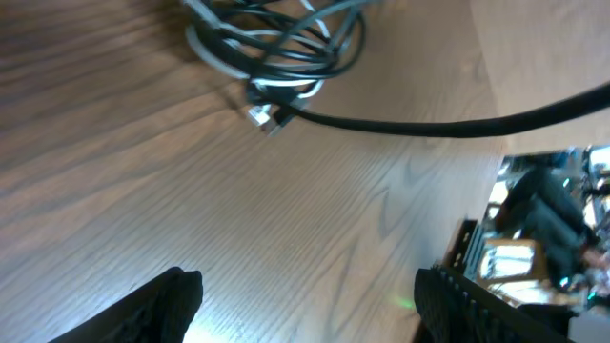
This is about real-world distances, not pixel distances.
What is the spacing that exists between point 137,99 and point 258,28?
129 mm

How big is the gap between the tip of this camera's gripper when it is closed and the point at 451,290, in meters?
0.042

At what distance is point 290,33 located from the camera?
27.0 cm

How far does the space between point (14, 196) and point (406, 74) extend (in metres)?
0.457

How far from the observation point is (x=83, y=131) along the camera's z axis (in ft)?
0.589

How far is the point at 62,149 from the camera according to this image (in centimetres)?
17.2

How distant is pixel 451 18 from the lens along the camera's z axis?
61.7cm

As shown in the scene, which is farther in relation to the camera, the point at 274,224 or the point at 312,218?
the point at 312,218

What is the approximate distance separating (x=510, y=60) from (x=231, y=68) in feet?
2.386

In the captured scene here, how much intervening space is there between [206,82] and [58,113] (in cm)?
9.7

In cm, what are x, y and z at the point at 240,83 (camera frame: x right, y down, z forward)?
(-5.5, -7.4, 25.8)

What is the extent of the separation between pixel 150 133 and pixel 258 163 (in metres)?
0.088

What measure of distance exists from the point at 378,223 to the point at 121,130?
0.954 ft

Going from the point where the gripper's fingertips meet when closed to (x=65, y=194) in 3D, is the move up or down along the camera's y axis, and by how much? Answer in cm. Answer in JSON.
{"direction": "up", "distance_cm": 2.1}

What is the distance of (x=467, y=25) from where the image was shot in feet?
2.241

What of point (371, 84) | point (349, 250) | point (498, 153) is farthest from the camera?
point (498, 153)

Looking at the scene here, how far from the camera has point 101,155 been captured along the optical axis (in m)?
0.185

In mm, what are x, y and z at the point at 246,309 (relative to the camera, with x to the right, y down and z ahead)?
(-48, 108, 244)

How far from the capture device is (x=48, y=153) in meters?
0.167

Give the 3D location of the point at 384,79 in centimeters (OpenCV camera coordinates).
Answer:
(10.5, -12.5, 41.8)

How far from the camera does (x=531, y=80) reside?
0.696 metres

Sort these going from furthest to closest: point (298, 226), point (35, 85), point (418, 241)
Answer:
point (418, 241) > point (298, 226) > point (35, 85)

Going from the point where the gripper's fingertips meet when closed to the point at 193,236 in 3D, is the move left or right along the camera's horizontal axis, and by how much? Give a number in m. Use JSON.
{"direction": "left", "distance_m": 0.080}

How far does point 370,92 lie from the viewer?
0.391 metres

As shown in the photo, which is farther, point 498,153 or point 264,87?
point 498,153

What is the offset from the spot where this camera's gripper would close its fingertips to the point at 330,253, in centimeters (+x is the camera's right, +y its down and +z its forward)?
(2.4, 5.0, 22.0)

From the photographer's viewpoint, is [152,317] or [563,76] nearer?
[152,317]
